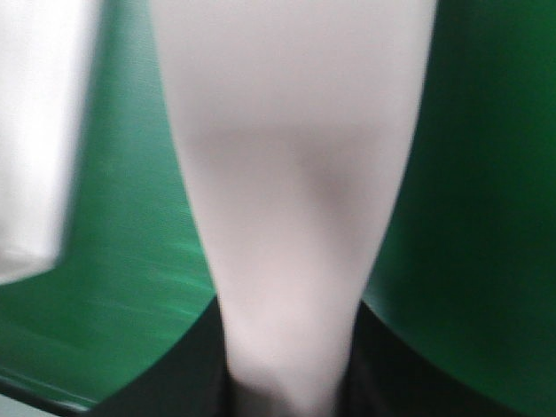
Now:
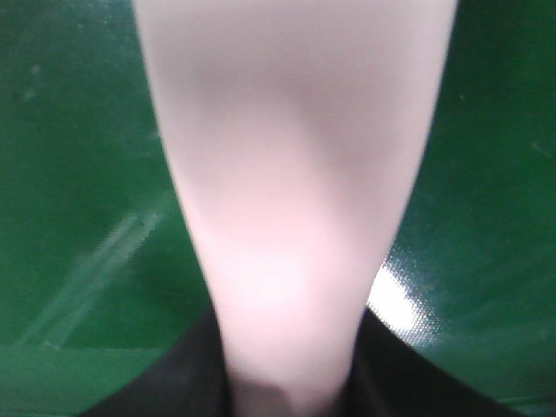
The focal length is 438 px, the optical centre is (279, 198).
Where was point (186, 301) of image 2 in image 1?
[538, 413]
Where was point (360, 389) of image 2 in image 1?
on the gripper
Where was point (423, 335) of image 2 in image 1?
out of view
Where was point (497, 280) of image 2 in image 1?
out of view
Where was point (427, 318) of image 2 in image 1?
out of view
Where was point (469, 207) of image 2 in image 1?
out of view
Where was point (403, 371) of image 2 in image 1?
on the gripper
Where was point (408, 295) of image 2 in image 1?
out of view
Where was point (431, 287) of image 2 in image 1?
out of view
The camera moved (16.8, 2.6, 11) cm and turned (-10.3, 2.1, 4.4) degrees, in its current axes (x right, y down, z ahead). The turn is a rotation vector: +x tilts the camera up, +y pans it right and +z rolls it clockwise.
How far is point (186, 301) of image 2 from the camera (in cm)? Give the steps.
Same point in image 1: (538, 413)
Lens distortion: small
Without the rotation = (538, 413) rotated by (10.3, -2.1, -4.4) degrees = (513, 301)
Parallax in x = 513 - 186 = 327 px
Pixels from centre = 513 - 279 = 234 px
Depth = (focal length * move right - pixels from centre * move ahead) / parallax = (438 * 16.8 - 234 * 11) / 327 = (7358.4 - 2574) / 327 = 4784.4 / 327 = 14.6 cm
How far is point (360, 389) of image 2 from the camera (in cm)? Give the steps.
Same point in image 1: it moves with the camera, so can't triangulate
Estimated depth ~ 7.3 cm
